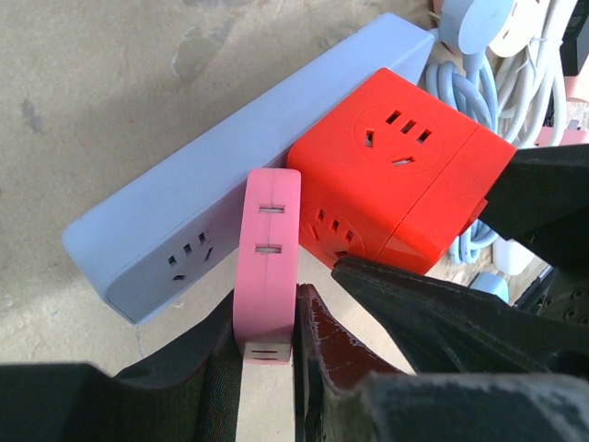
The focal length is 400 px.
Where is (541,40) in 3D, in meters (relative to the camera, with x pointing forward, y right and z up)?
(0.268, 0.169, 0.123)

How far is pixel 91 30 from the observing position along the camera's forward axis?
5.18 inches

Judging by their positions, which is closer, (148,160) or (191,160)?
(191,160)

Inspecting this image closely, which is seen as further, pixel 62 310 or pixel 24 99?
pixel 62 310

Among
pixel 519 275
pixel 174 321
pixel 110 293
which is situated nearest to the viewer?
pixel 110 293

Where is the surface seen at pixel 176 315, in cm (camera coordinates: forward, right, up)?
(18.3, -5.5, -4.4)

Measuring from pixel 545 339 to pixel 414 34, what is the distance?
0.431 ft

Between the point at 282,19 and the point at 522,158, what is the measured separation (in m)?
0.115

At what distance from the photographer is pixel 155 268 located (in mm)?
123

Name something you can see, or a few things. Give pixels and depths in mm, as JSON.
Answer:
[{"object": "flat pink plug", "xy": [270, 239], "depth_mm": 110}]

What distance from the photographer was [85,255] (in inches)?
4.60

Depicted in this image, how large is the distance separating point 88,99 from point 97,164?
23 millimetres

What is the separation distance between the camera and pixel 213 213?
127 mm

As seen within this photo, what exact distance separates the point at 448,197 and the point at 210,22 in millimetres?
112

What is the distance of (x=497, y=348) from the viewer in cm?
10.1

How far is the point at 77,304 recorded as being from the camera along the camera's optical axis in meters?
0.154

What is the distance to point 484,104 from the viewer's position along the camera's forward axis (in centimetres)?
22.4

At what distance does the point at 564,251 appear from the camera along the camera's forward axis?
6.51 inches
